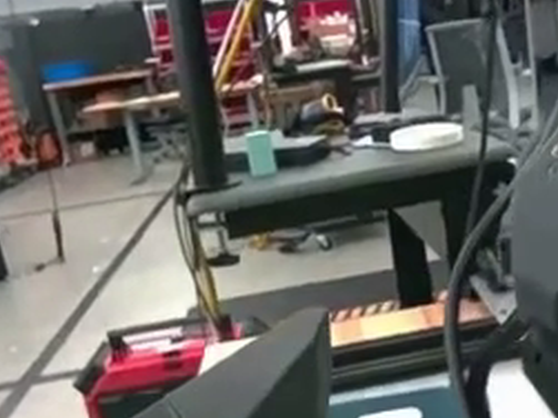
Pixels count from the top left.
<question>which one closer to camera, the point at x=92, y=303 or the point at x=94, y=343?</question>
<answer>the point at x=94, y=343</answer>
<question>What is the depth value of the point at x=85, y=98?</question>
<answer>5.82 metres</answer>
<question>Not the pixel distance, the real one: how far is the point at x=85, y=98 from the point at x=47, y=261?</question>
<answer>1.52 metres</answer>
<question>camera to the point at x=307, y=210 distance pls</question>
<answer>1.01 metres</answer>
<question>I want to know how far the point at x=67, y=290 is from the point at x=94, y=343.</question>
<answer>0.90 metres</answer>
<question>I need to know which is nearer the camera, the point at x=67, y=290 or the point at x=47, y=261.</question>
<answer>the point at x=67, y=290</answer>
<question>How far is the point at x=23, y=58 located from the point at x=92, y=303?</question>
<answer>2.36 metres</answer>
<question>Could you estimate how far the point at x=23, y=58 is from the camera?</question>
<answer>5.50 metres</answer>
